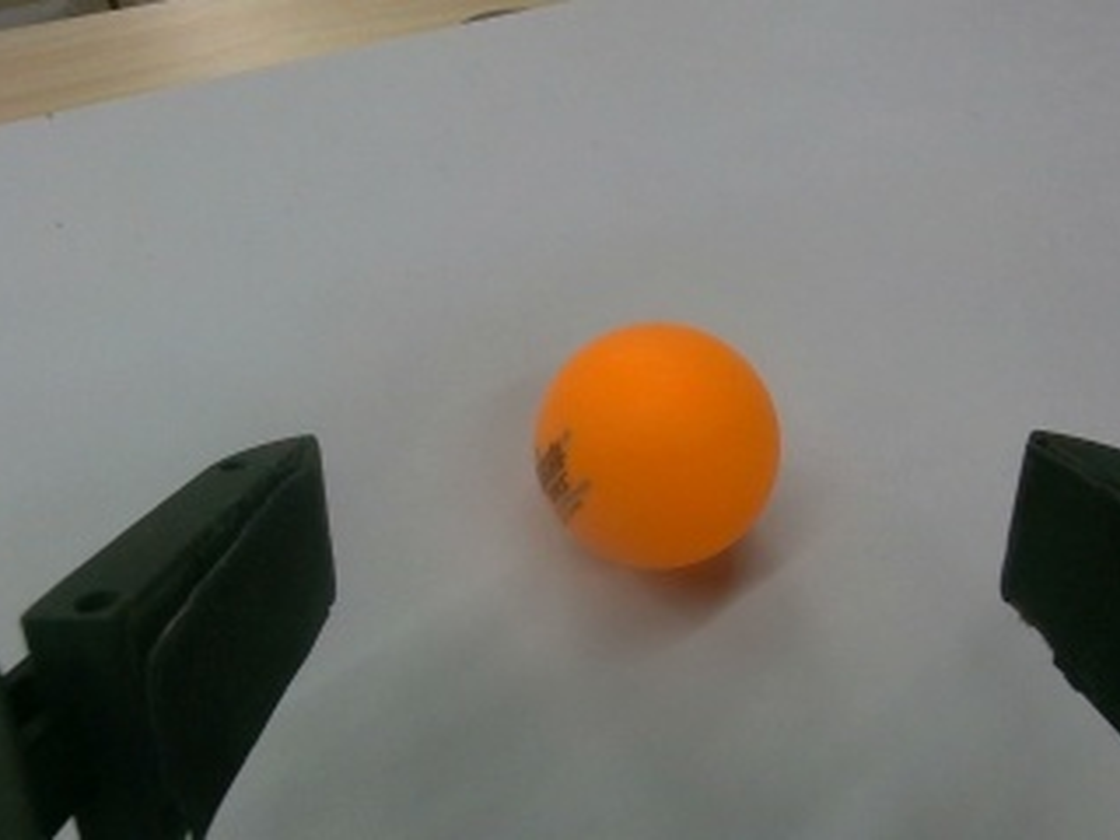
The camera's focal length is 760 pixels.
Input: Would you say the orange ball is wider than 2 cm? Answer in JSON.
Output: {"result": true}
